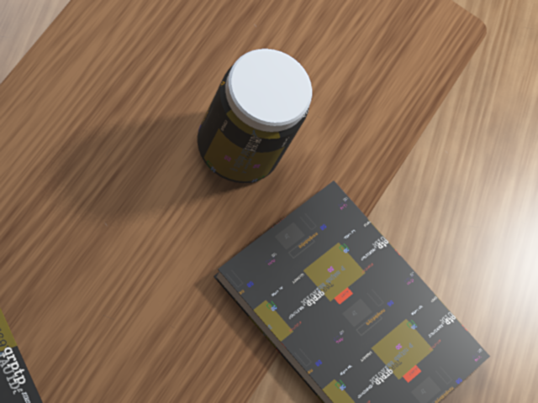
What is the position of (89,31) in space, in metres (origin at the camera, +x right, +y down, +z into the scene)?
(-0.157, -0.149, 1.427)

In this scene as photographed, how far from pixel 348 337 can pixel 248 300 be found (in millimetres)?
89

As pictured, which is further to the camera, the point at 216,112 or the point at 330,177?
the point at 330,177

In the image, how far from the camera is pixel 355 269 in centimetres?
137.9

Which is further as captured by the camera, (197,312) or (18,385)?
(197,312)

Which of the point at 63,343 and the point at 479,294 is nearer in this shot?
the point at 63,343

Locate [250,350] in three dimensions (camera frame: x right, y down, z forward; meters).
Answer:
(-0.016, 0.123, 1.345)

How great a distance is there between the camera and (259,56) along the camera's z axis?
52.13 inches

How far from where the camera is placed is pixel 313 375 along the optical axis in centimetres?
133.1

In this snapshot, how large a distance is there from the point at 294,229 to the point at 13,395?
0.286m

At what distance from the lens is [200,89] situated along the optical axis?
1.431 m

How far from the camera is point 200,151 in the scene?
1397 millimetres

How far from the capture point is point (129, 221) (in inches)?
53.72

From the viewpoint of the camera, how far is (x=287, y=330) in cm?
134.1

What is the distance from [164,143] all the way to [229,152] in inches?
2.94

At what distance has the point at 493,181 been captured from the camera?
4.821ft

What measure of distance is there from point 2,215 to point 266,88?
24.1 cm
